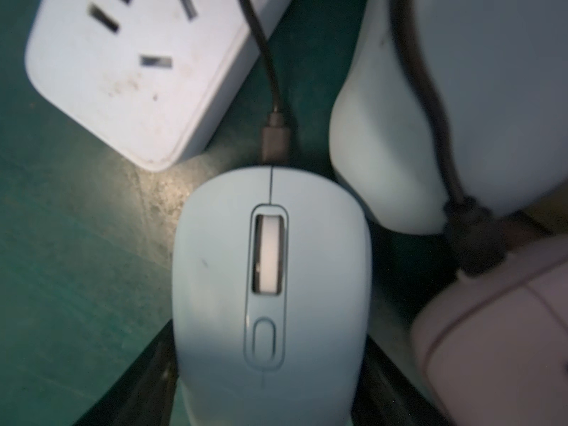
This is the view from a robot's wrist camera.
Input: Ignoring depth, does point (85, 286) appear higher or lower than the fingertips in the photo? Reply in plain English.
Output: Point (85, 286) is higher in the photo.
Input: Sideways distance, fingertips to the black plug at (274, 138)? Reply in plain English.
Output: The arm's lateral step to align the jaws with the black plug at (274, 138) is 0.006m to the right.
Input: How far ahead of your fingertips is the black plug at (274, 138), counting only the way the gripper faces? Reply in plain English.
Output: Projected onto the approach axis, the distance from the fingertips to the black plug at (274, 138) comes to 0.014m.
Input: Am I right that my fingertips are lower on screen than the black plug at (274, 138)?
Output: Yes.
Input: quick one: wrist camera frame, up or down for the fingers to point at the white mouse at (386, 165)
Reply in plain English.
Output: In the camera picture, the jaws need to travel toward the white mouse at (386, 165) by going up.
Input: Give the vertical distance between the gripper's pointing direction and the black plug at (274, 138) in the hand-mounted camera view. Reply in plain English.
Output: Relative to where the jaws point in the wrist view, the black plug at (274, 138) is 0.071m up.
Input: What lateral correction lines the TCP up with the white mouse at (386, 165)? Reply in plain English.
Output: The left/right displacement of the white mouse at (386, 165) relative to the tool tip is 0.032m to the right.
